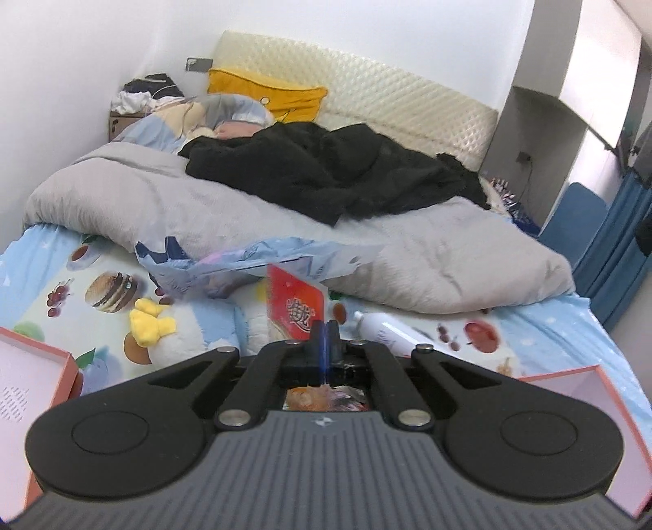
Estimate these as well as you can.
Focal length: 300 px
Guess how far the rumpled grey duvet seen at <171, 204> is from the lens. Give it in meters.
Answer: 0.513m
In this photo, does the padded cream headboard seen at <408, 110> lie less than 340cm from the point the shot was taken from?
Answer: Yes
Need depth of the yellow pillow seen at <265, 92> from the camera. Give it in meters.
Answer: 1.449m
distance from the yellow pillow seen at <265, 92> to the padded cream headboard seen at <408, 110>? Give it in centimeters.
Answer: 85.5cm
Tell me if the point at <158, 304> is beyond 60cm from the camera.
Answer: No
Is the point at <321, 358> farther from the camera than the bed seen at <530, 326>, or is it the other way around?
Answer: The bed seen at <530, 326>
